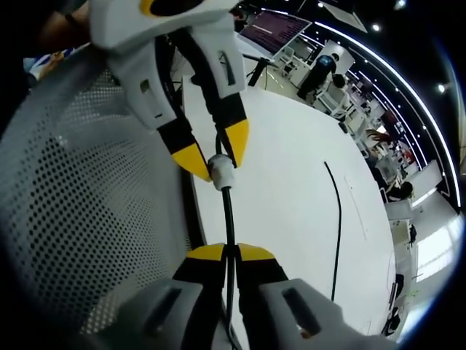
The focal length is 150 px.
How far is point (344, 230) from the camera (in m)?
0.360
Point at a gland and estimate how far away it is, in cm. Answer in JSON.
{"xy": [220, 171], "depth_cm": 11.8}
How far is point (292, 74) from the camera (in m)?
3.457
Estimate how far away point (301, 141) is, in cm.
48.4
